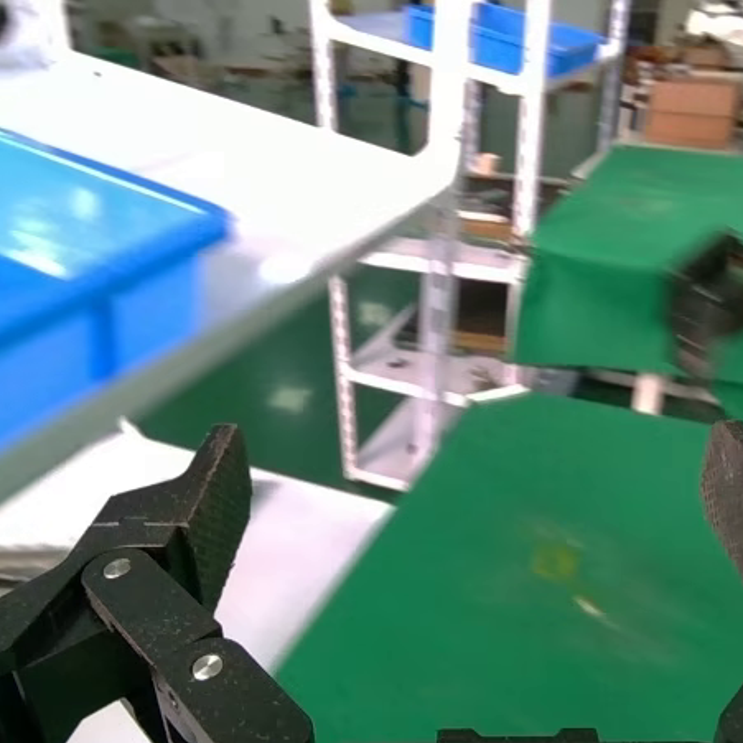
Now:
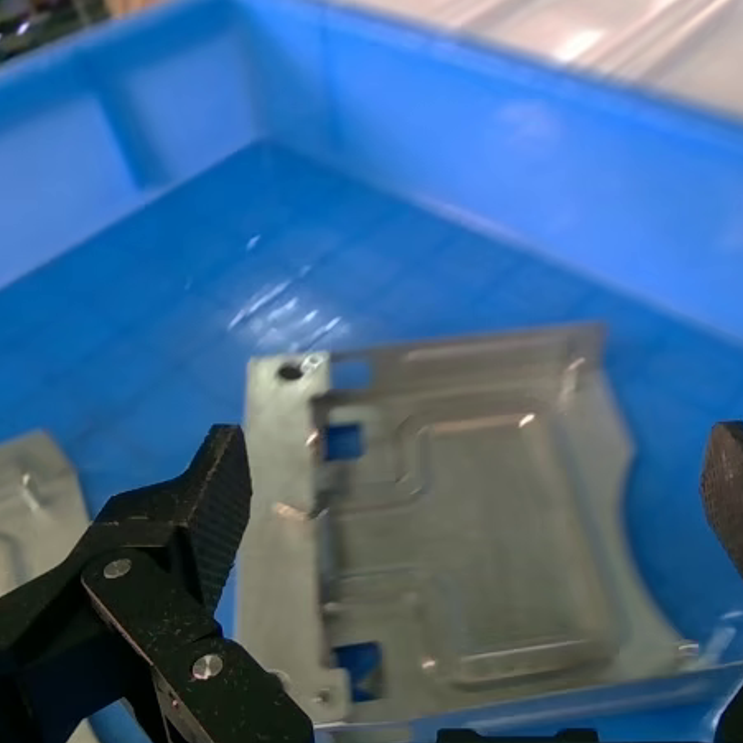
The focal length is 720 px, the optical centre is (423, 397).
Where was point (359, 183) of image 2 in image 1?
out of view
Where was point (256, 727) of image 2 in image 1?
on the gripper
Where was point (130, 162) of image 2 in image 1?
out of view
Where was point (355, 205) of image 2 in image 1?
out of view
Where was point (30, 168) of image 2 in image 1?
out of view
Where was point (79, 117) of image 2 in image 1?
out of view
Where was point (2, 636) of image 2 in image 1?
on the gripper
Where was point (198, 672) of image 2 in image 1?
on the gripper
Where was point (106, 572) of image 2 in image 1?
on the gripper
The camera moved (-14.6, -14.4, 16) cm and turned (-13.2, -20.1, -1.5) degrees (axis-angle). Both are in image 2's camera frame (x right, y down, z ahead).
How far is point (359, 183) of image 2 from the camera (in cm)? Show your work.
In image 1: out of view, so can't triangulate
Estimated depth: about 35.6 cm
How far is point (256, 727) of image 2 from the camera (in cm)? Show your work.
In image 1: it moves with the camera, so can't triangulate
Estimated depth: about 7.9 cm
